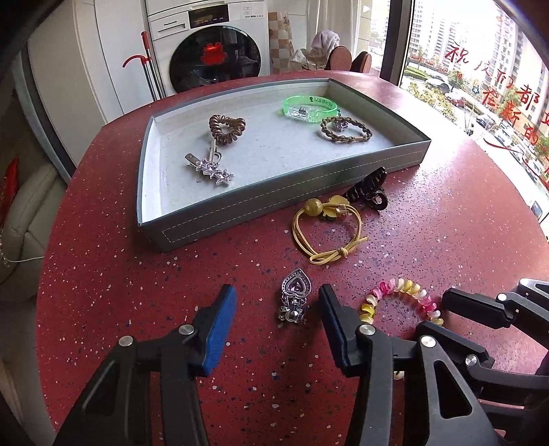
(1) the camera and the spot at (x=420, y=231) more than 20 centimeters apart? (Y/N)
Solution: N
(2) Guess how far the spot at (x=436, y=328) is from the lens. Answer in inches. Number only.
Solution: 3.6
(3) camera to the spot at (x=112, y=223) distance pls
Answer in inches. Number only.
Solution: 6.5
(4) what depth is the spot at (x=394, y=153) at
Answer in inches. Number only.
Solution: 6.5
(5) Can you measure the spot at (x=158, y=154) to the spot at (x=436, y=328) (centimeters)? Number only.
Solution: 31.1
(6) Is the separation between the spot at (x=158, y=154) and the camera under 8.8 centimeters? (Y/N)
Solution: N
